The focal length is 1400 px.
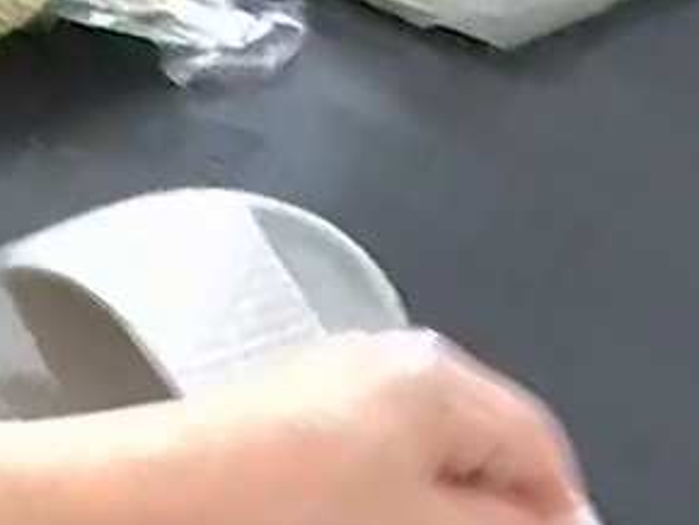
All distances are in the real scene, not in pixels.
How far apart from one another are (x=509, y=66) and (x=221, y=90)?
0.195 meters

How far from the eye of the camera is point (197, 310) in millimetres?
464

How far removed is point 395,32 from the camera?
0.877 m

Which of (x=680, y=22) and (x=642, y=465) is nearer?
(x=642, y=465)

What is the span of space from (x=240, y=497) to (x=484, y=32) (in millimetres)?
621

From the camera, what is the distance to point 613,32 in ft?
3.090

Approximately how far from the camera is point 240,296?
1.573 feet

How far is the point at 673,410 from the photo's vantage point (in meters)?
0.691

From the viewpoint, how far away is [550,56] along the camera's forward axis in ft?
2.960

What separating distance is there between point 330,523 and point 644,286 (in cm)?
44.6

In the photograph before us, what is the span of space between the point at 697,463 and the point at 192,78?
333 millimetres

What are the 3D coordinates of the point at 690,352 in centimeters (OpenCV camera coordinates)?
(16.2, 4.3, 71.4)

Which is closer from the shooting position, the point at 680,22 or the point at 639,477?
the point at 639,477

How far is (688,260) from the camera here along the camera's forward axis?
0.764 meters

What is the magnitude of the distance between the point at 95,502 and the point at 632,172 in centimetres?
57.4

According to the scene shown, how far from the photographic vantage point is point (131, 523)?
30.0 cm

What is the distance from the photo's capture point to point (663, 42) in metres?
0.942

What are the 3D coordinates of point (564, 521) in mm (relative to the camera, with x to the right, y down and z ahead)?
(51, 63, 351)

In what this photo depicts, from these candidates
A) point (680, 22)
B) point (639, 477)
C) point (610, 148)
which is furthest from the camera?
point (680, 22)

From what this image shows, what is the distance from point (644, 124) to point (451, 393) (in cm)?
56.8

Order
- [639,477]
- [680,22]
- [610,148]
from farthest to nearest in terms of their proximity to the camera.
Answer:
1. [680,22]
2. [610,148]
3. [639,477]

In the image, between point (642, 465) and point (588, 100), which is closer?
point (642, 465)

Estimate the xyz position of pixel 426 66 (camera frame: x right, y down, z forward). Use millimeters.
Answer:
(45, -117, 859)
